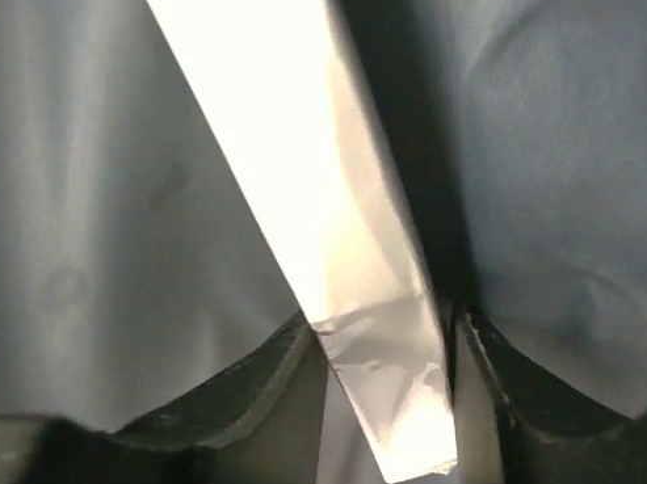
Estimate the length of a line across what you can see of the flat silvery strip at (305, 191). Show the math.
True size ≈ 2.7 cm
Edge pixels: (255, 217), (382, 154)
Apparent size = sqrt((382 - 255)^2 + (217 - 154)^2) = 142 px
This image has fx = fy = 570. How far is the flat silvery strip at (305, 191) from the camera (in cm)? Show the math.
Distance = focal length * true size / apparent size = 570 * 2.7 / 142 = 10.8 cm
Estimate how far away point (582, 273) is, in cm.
11.4
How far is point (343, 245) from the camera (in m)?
0.112
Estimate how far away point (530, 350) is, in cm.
13.3
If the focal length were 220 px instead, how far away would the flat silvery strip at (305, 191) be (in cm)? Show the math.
Distance = focal length * true size / apparent size = 220 * 2.7 / 142 = 4.2 cm
